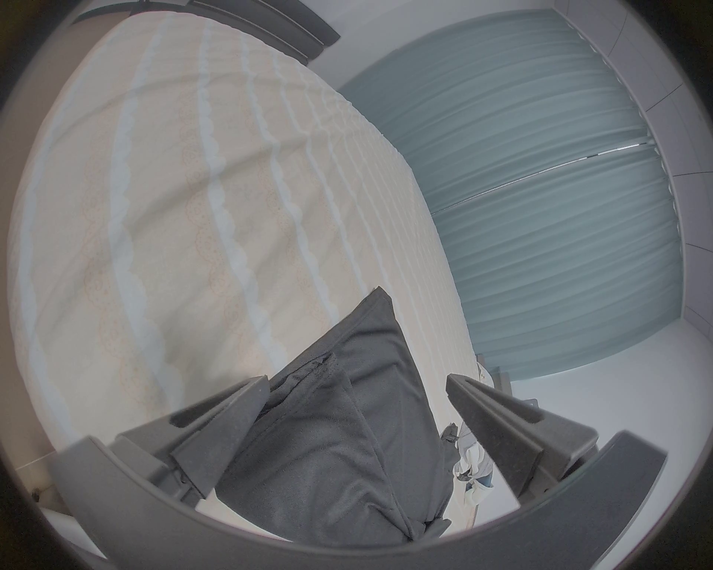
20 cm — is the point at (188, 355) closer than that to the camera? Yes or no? yes
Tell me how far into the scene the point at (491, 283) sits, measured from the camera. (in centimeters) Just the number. 136.9
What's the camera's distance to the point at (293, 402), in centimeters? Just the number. 13.4
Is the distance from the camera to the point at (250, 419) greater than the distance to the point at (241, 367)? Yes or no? no
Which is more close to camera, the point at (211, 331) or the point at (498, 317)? point at (211, 331)
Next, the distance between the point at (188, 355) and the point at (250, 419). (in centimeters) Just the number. 6.0
